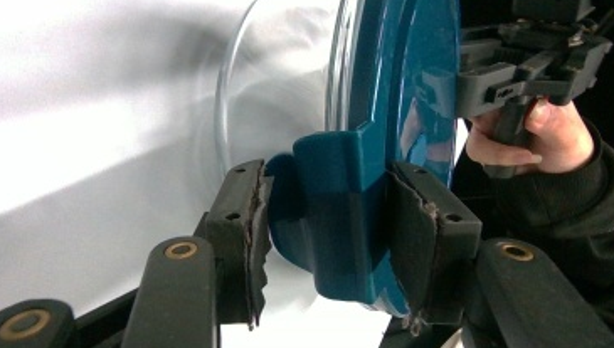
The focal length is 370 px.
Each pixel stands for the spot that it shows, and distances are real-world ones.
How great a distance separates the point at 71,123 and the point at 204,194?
57 mm

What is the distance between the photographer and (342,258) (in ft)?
0.328

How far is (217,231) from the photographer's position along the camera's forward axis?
0.242 ft

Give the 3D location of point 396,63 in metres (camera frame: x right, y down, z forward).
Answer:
(0.025, -0.031, 0.104)

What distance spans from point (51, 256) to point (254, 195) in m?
0.071

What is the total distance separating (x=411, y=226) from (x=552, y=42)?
0.213m

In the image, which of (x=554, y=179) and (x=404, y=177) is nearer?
(x=404, y=177)

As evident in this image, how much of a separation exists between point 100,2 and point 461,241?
160 millimetres

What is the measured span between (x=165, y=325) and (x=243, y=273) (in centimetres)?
2.6

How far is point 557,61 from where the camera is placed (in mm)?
216

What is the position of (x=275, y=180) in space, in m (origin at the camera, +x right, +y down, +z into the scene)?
(-0.010, 0.002, 0.108)

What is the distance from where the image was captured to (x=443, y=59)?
18.0cm

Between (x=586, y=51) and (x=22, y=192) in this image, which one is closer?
(x=22, y=192)

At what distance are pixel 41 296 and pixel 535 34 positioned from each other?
0.291 meters

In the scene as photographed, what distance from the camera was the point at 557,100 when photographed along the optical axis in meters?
0.208

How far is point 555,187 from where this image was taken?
11.98 inches

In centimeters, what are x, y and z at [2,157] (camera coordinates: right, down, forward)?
(-9.1, -0.5, 10.5)

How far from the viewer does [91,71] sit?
0.135m

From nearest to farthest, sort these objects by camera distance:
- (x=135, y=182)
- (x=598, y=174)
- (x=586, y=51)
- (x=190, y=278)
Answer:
1. (x=190, y=278)
2. (x=135, y=182)
3. (x=586, y=51)
4. (x=598, y=174)

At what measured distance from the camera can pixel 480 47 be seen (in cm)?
24.9

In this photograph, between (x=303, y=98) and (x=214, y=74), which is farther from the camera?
(x=303, y=98)

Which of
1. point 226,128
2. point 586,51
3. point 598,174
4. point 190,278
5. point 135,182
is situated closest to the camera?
point 190,278

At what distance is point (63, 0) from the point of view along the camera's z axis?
13.4 centimetres
